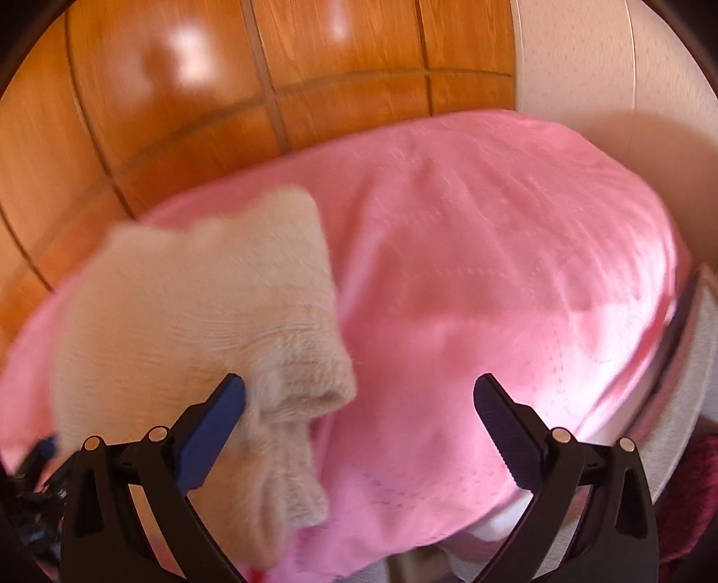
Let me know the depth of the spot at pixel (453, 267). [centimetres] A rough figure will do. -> Somewhere near 21 cm.
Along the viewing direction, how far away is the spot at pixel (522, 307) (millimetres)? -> Its depth is about 175 mm.
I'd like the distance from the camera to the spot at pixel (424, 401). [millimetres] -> Depth: 147 mm.
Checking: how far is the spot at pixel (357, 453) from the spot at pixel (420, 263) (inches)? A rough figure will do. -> Approximately 6 in.
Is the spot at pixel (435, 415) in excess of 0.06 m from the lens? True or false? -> true
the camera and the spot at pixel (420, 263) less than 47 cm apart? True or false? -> true
